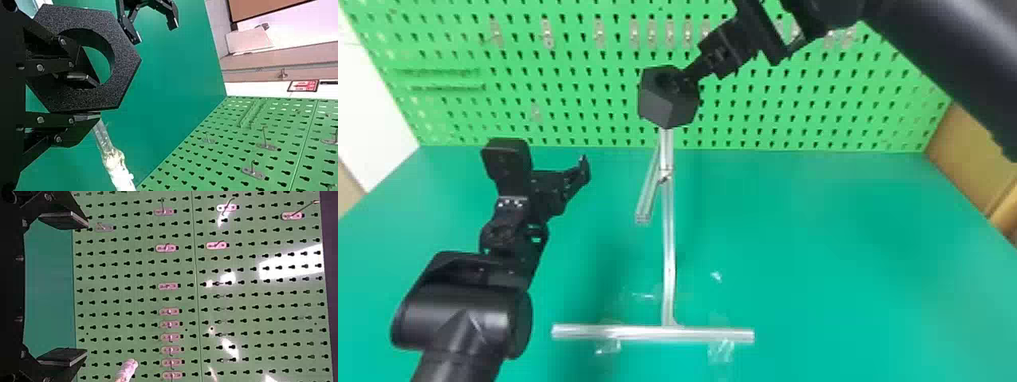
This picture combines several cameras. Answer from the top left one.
camera depth of the stand at column 115, row 162 (cm):
33.5
nearer of the spot at column 189, row 54 and the spot at column 304, row 145:
spot at column 304, row 145
the spot at column 279, row 87 distance from viewpoint (cm):
131.6
lens-to-spot at column 206, row 69 distance (cm):
105.6
the spot at column 220, row 55 distance to camera (cm):
269.0
depth to the spot at column 272, row 18 (cm):
243.1
